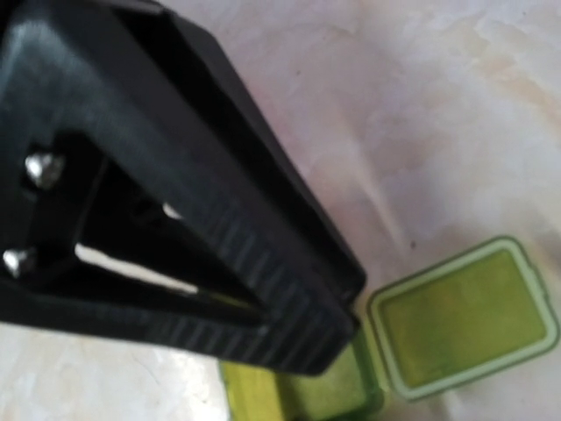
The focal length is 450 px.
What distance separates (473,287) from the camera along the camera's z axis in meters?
0.098

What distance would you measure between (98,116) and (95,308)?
0.039m

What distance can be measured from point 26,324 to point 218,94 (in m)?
0.064

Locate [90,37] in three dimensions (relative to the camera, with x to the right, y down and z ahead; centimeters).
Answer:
(-2.9, -2.7, 6.4)

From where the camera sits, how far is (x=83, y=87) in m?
0.061

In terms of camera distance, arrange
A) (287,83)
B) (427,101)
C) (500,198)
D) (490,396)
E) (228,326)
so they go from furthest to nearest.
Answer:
(287,83)
(427,101)
(500,198)
(490,396)
(228,326)

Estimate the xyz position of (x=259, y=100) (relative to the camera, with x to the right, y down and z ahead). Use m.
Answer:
(-0.007, -0.046, 0.184)

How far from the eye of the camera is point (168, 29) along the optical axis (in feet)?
0.317

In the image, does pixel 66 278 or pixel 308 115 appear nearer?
pixel 66 278

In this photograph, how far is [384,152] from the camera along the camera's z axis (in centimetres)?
14.9

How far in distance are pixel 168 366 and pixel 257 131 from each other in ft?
0.306

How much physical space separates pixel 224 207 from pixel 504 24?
0.461 feet

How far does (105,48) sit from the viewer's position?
0.065 metres

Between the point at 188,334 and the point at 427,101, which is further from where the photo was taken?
the point at 427,101

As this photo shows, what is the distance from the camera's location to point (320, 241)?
9.8cm

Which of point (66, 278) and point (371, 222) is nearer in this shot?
point (66, 278)

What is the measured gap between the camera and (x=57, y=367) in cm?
17.0

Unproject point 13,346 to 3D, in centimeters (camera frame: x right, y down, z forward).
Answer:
(-12.3, 6.4, 18.7)

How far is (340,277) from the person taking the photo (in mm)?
101

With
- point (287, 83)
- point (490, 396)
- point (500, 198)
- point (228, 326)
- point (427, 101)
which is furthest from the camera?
point (287, 83)

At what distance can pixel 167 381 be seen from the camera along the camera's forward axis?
14.6 cm

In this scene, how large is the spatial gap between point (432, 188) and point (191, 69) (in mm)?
82

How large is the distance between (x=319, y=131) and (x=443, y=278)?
8.1 centimetres
